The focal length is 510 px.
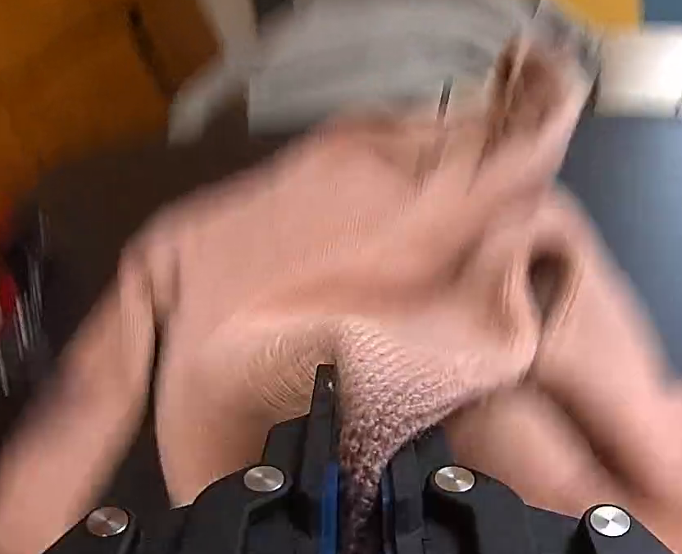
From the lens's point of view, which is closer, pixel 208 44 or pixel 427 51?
pixel 427 51

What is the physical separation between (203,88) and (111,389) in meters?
0.71

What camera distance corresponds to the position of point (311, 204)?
0.40 metres

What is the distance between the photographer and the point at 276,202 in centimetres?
42.4

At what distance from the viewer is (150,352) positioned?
0.36 meters

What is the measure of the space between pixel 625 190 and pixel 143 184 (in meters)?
0.56

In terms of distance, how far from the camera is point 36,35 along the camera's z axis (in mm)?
1008

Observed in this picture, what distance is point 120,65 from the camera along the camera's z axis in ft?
4.09

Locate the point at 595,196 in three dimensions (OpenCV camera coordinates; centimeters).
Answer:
(19.0, -5.9, 34.3)

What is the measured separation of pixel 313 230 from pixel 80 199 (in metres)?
0.48

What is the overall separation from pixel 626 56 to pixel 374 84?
0.41 m

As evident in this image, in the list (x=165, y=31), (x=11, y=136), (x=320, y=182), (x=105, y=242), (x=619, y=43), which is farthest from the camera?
(x=165, y=31)

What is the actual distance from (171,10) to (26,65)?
0.55 meters

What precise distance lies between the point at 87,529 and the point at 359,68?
0.81 m

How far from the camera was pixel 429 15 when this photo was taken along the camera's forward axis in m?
0.77

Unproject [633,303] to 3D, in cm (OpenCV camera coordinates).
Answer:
(17.7, 1.8, 27.3)

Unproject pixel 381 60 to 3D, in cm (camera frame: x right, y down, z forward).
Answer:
(6.4, -34.8, 76.5)

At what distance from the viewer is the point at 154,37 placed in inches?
52.47

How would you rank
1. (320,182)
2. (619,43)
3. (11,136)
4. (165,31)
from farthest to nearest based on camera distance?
(165,31) → (11,136) → (619,43) → (320,182)

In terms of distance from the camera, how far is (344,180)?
0.41 meters

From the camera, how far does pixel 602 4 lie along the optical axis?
0.74 meters

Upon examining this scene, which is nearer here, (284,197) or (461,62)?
(284,197)

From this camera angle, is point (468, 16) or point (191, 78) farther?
point (191, 78)
